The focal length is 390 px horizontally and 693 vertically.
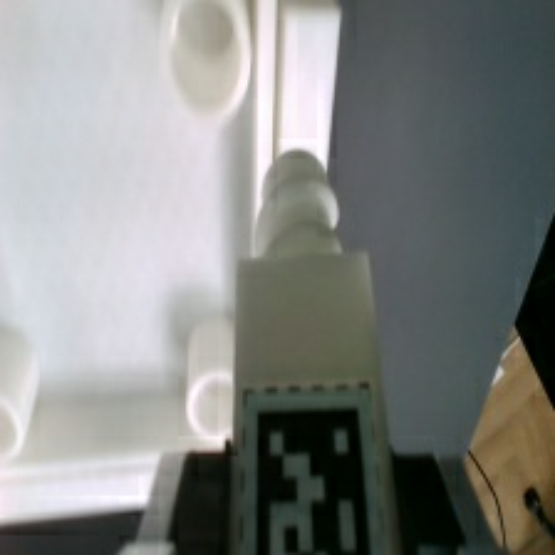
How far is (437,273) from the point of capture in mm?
233

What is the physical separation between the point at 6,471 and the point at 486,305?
0.282m

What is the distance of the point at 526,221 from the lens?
0.749ft

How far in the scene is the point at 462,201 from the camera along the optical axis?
216 mm

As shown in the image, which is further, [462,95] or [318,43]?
[462,95]

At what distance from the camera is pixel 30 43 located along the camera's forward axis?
15.8 cm

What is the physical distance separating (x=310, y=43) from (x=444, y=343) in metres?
0.164

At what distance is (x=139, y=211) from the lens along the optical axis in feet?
0.621

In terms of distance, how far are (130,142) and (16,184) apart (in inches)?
2.03

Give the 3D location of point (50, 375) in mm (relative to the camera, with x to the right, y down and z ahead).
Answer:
(-122, 30, 208)

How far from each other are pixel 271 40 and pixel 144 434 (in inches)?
5.46

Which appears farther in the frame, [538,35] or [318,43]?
[538,35]

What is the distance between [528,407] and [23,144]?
2.057 meters

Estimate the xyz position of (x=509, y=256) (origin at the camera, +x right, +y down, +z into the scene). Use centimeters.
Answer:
(13.7, -0.6, 23.6)

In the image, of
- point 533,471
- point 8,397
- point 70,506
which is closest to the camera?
point 8,397

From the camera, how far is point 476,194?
215mm

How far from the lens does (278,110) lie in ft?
0.506

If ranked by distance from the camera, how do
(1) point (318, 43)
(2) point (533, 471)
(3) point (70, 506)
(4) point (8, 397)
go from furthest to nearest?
(2) point (533, 471) → (3) point (70, 506) → (4) point (8, 397) → (1) point (318, 43)

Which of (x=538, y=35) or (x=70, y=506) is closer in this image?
(x=538, y=35)

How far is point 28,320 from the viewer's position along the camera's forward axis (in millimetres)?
196

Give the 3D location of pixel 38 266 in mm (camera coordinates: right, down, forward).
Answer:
(-117, -2, 188)

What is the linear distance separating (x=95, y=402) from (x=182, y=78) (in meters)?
0.126

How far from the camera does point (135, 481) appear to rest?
0.698 ft
